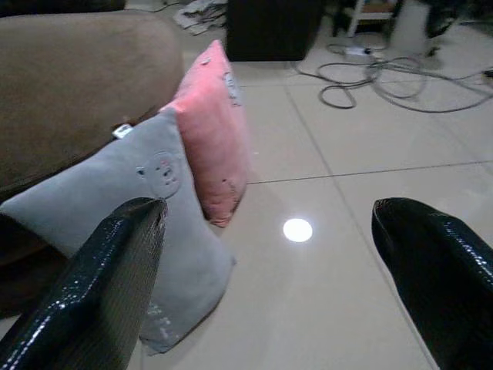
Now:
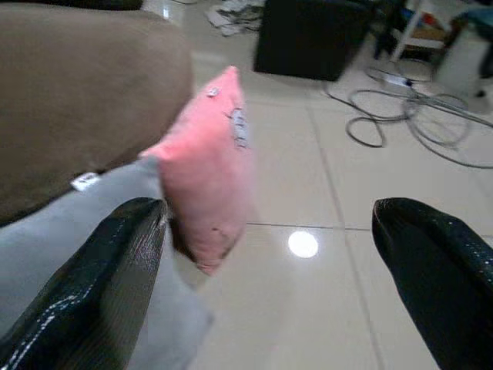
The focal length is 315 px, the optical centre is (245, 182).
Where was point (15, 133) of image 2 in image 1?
[61, 100]
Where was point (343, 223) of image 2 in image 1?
[331, 172]
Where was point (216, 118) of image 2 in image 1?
[212, 79]
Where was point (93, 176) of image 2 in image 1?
[128, 127]
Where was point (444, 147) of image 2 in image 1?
[406, 100]
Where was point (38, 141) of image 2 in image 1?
[80, 105]
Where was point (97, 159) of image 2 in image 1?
[128, 115]
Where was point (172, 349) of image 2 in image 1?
[209, 271]
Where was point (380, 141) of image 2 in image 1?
[351, 103]
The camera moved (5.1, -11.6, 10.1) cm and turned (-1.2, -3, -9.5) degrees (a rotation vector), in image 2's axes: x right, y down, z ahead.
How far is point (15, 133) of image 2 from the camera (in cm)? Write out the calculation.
In image 1: (61, 100)
Lens distortion: small
With the camera's turn undone = (61, 100) rotated by (1.2, 3, 9.5) degrees = (97, 68)
Shift in x = 97 - 15 = 82 px
Pixels from centre = 97 - 245 = -148 px
Depth = (focal length * move right - pixels from centre * move ahead) / shift = (315 * 5.1 - (-148) * 10.1) / 82 = (1606.5 - (-1494.8)) / 82 = 3101.3 / 82 = 37.8 cm
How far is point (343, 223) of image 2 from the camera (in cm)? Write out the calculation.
In image 1: (331, 172)
Lens distortion: small
With the camera's turn undone = (331, 172) rotated by (1.2, 3, 9.5) degrees = (350, 181)
Shift in y = 181 - 223 = -42 px
Pixels from centre = 181 - 182 = -1 px
Depth = (focal length * move down - pixels from centre * move ahead) / shift = (315 * (-11.6) - (-1) * 10.1) / (-42) = (-3654 - (-10.1)) / (-42) = -3643.9 / (-42) = 86.8 cm
